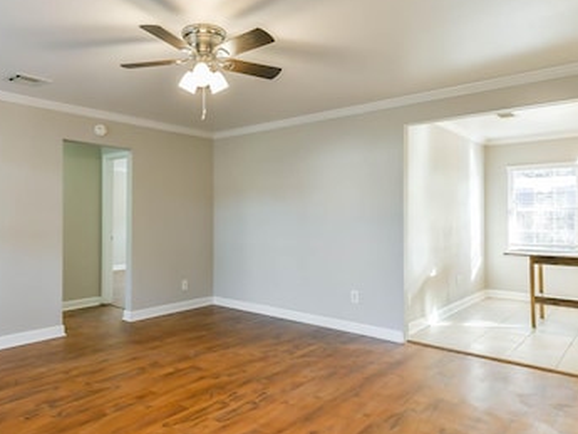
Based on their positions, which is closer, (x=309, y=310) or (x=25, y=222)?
(x=25, y=222)

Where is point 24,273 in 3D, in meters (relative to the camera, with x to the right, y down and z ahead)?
(-2.72, 0.58, 3.92)

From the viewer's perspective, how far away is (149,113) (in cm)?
476

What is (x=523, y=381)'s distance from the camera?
371 cm

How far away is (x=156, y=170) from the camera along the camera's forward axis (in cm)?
530

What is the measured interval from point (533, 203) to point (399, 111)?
3.78 meters

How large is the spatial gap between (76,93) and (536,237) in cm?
690

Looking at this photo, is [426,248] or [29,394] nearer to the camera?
[29,394]

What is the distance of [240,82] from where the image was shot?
3.88 meters

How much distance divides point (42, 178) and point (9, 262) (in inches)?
36.4

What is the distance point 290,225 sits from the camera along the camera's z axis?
5.42 metres

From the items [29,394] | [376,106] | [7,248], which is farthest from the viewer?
[376,106]

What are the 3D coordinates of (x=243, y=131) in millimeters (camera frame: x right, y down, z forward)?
(-673, -1168, 5827)

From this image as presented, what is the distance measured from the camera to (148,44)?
2.82 m

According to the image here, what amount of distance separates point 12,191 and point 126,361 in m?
2.04

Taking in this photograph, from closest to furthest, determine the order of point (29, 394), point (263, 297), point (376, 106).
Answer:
point (29, 394) → point (376, 106) → point (263, 297)

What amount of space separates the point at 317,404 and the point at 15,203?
3.37 m

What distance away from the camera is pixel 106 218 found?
6029 mm

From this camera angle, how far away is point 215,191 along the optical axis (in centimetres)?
613

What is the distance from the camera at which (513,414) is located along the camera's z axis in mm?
3064

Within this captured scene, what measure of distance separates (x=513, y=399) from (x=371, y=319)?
5.43 feet

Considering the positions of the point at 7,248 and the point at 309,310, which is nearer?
the point at 7,248

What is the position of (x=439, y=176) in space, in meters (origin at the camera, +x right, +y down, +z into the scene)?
(1.82, -0.50, 5.78)
